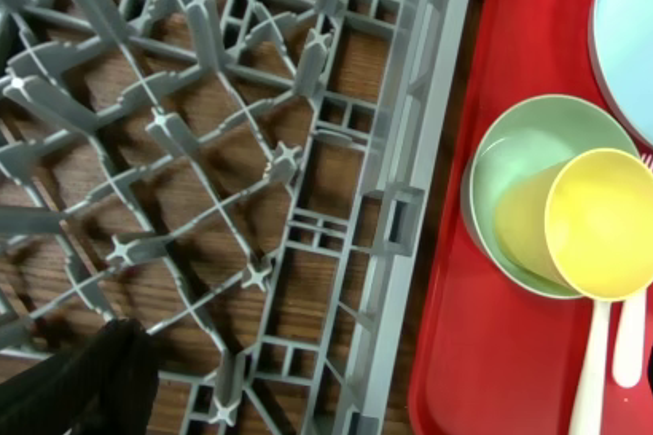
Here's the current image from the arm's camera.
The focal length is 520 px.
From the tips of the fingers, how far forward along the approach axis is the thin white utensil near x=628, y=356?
184 mm.
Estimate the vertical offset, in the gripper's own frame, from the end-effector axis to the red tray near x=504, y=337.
174 mm down.
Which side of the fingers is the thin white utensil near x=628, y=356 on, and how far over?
151 mm right.
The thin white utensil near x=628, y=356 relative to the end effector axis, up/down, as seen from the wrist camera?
196 mm down.
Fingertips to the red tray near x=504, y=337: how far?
258 mm.
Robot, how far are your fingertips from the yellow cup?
252 mm.
